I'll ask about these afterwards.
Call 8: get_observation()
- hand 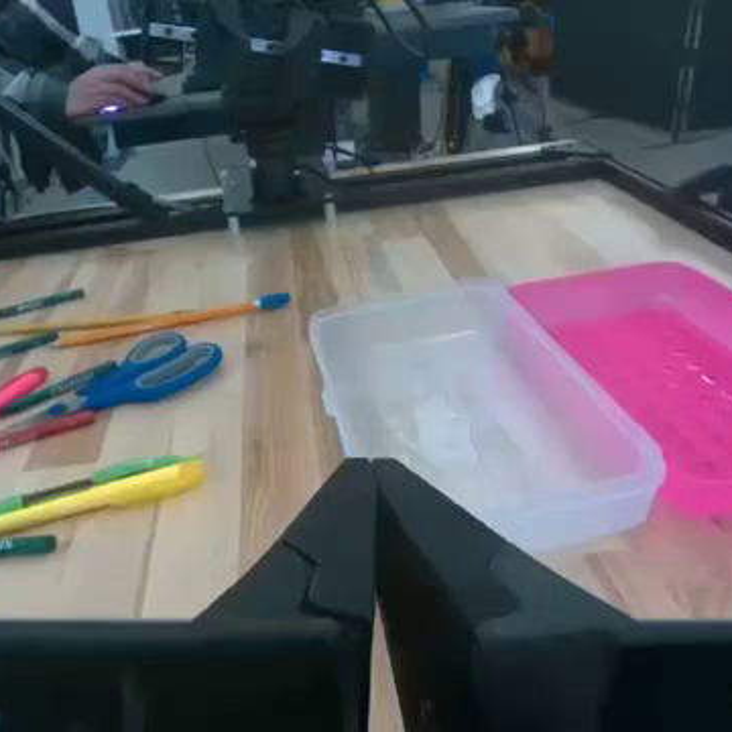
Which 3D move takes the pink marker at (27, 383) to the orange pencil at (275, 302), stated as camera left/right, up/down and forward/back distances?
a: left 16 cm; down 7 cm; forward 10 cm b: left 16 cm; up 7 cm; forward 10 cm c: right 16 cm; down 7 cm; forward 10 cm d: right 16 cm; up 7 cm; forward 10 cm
d
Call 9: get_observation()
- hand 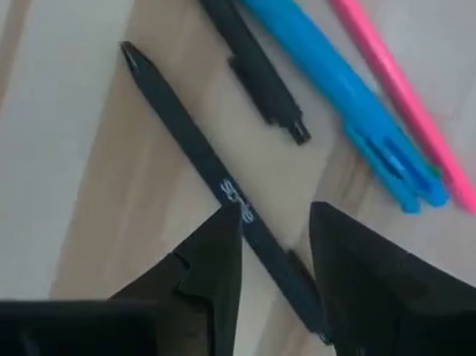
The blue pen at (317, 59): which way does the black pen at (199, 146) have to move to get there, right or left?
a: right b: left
a
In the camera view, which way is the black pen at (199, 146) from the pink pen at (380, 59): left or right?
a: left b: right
a
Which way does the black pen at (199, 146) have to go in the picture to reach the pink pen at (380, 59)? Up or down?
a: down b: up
b
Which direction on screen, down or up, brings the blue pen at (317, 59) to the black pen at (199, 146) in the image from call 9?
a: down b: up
a
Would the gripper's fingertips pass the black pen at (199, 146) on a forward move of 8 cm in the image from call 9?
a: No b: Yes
b
